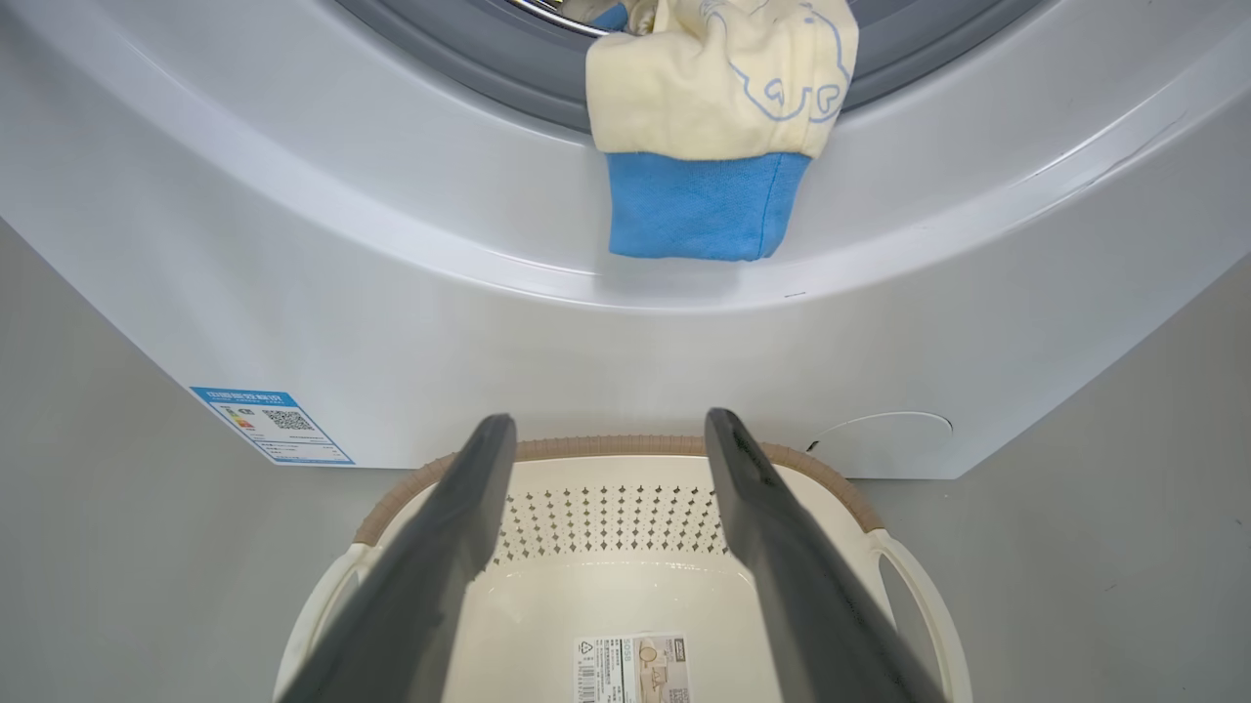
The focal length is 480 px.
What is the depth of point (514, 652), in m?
0.334
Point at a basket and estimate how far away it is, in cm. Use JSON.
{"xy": [610, 567], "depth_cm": 36.5}
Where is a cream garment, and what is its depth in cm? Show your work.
Location: (718, 89)
Opposite edges: (586, 80), (849, 80)
Size in the image = 849 - 586 = 263 px
Real size: about 9.1 cm
Distance from the camera = focal length * real size / size in the image = 480 * 9.1 / 263 = 16.6 cm
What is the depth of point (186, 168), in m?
0.180
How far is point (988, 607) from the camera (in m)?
0.361
